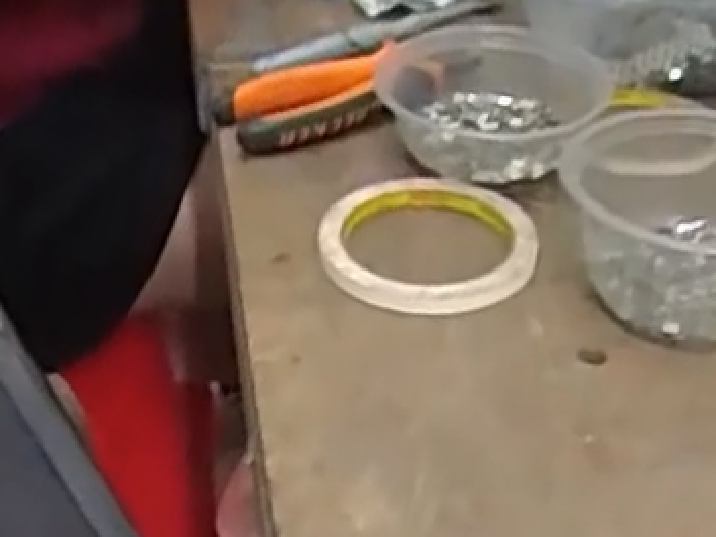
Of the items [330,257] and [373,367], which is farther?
[330,257]

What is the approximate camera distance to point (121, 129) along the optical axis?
923mm

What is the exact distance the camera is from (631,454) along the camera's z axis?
1.616 feet

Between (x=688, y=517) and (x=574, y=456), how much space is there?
0.164ft

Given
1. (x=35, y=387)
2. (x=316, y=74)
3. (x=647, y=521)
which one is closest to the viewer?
(x=647, y=521)

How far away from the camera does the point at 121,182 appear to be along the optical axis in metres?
0.947

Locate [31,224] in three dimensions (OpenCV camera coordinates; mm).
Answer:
(-235, -31, 970)

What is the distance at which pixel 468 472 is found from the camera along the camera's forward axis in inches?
18.77

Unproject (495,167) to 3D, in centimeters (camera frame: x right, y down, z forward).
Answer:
(6.5, -4.8, 62.0)

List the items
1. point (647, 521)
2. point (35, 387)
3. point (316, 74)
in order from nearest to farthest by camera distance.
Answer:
point (647, 521)
point (316, 74)
point (35, 387)

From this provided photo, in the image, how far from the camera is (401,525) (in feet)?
1.491

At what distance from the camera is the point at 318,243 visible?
0.598 m

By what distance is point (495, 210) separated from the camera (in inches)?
24.15

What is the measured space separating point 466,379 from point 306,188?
0.161m

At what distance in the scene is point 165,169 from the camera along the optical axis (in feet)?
3.051

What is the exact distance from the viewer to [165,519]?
4.185ft

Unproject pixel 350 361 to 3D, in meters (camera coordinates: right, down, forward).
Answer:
(-0.003, 0.038, 0.535)

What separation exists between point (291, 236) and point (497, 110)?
0.135 meters

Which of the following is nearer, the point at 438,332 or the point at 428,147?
the point at 438,332

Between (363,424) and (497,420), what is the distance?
52 mm

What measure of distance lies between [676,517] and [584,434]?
5.2 cm

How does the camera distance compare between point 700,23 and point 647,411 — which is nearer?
point 647,411

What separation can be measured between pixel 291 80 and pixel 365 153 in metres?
0.063
